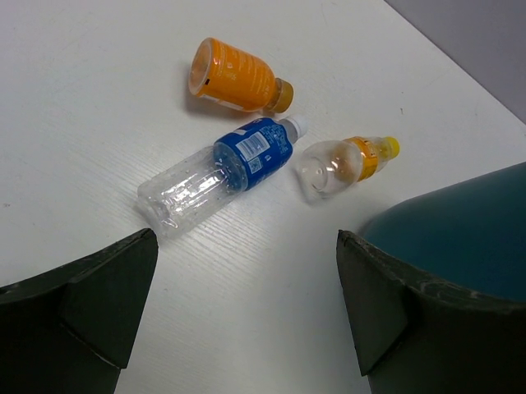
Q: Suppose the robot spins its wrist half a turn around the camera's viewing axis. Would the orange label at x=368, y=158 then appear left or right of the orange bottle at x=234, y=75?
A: left
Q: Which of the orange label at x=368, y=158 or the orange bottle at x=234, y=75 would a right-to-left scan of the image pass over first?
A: the orange label
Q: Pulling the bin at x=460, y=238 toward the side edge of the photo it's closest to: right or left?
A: right
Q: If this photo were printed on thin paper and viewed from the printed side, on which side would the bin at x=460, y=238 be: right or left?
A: right
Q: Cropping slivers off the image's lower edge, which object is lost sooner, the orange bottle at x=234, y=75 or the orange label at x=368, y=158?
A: the orange label
